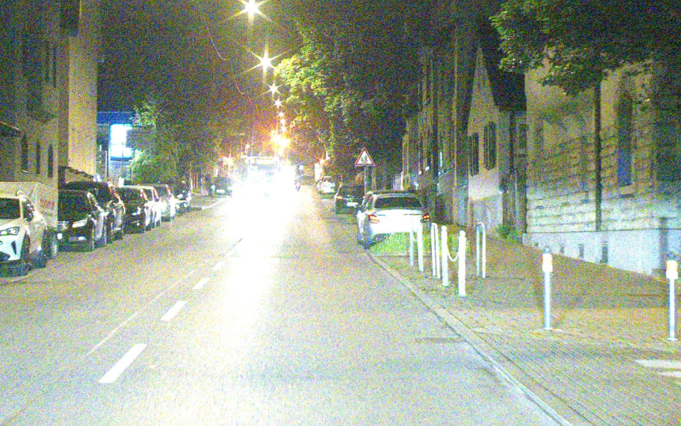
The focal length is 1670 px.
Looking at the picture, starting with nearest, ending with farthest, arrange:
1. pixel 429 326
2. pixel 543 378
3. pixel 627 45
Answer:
pixel 543 378, pixel 429 326, pixel 627 45

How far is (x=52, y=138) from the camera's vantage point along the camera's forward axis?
186 feet

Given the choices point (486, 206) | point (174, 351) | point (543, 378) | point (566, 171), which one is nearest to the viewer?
point (543, 378)

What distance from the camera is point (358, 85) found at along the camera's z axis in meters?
64.1

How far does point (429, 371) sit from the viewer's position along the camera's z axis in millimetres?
14515

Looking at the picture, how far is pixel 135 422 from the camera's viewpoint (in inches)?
441

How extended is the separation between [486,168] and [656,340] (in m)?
39.3

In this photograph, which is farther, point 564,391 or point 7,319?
point 7,319

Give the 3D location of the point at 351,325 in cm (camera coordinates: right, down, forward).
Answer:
(13, 128, 1911)

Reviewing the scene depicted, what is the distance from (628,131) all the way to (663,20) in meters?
9.77

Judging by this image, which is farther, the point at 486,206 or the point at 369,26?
the point at 369,26

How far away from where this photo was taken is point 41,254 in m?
30.0

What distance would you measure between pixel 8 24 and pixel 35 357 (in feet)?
115

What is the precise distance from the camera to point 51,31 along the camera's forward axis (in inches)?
2169

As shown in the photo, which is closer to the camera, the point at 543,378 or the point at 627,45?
the point at 543,378

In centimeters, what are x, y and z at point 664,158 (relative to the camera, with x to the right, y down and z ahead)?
(547, -91, 2835)

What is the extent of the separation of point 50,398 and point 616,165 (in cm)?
2184

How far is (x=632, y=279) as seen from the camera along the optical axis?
27481 mm

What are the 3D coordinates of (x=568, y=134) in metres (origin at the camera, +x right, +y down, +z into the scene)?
(5.30, -1.82, 38.90)

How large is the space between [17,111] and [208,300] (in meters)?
31.1

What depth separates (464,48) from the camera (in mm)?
64064

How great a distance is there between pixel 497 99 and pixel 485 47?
7882mm

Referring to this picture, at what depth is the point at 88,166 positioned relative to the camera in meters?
66.8
